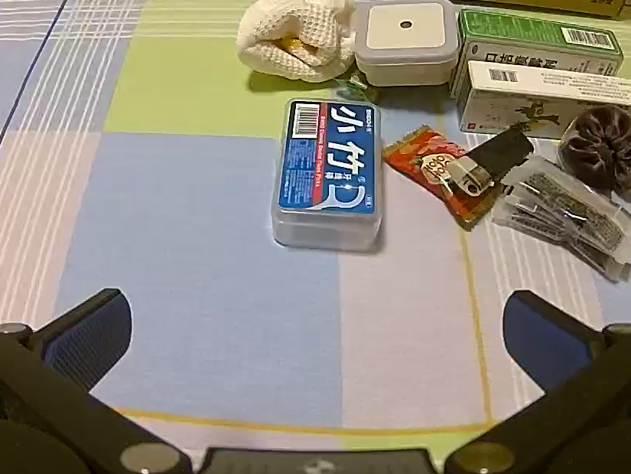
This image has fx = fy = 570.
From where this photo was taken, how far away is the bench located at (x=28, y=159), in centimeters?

That's 32.8 cm.

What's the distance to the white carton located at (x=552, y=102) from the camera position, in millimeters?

338 mm.

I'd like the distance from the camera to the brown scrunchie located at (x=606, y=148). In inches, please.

Estimated at 12.7 in.

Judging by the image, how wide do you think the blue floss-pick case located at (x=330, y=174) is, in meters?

0.055 m

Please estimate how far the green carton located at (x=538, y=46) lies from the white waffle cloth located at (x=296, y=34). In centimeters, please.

~15.6 cm

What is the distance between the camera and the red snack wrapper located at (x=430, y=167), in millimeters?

Roughly 324 mm from the viewpoint.

